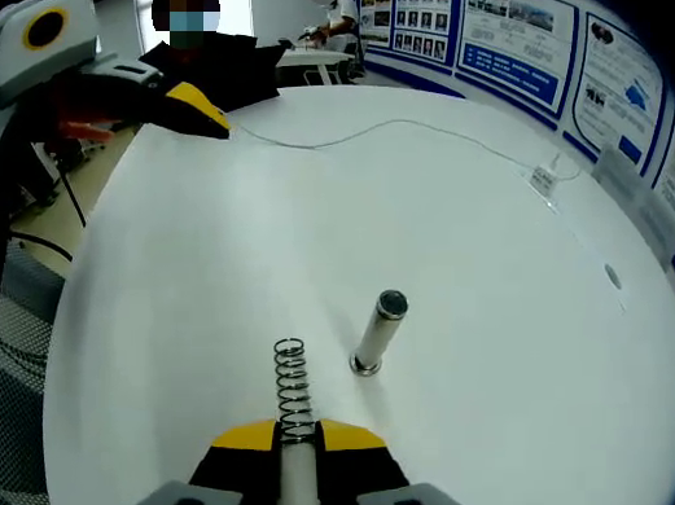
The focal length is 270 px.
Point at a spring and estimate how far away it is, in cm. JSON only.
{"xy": [293, 396], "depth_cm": 12.8}
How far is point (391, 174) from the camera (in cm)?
25.0
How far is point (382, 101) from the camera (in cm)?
44.0
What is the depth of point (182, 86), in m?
0.117
